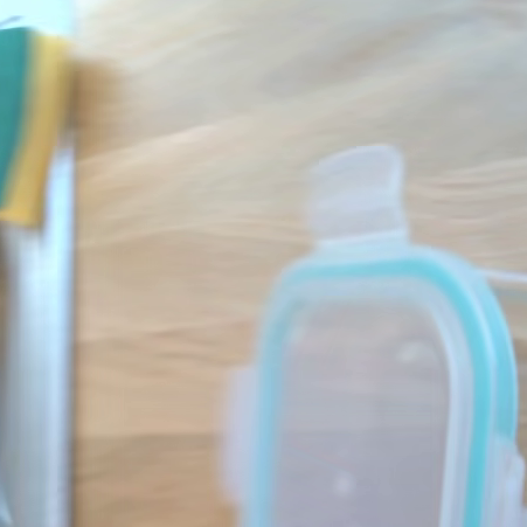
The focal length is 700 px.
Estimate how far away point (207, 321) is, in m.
0.344
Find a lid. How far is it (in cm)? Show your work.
Location: (387, 406)
Opposite edges: (259, 351), (511, 351)
Size in the image = 511 - 259 = 252 px
Actual size: about 11.3 cm
Distance = focal length * actual size / size in the image = 700 * 11.3 / 252 = 31.4 cm
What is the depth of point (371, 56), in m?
0.322
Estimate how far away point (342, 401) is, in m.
0.302
